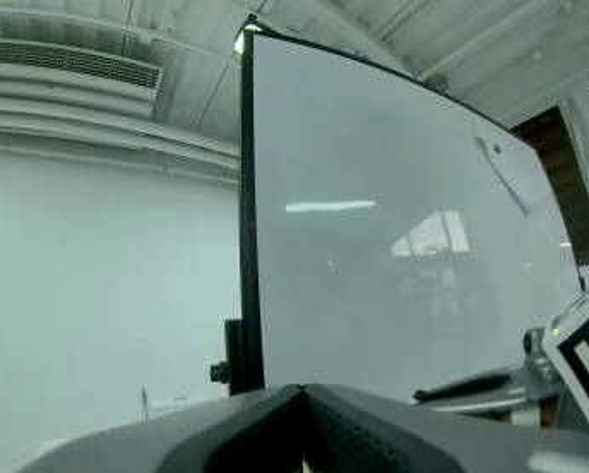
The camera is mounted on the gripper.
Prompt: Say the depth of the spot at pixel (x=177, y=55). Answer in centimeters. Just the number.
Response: 149.3

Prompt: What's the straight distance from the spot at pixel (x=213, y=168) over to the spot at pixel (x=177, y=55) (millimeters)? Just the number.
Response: 1043

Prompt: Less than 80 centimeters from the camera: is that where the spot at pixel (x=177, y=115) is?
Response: no

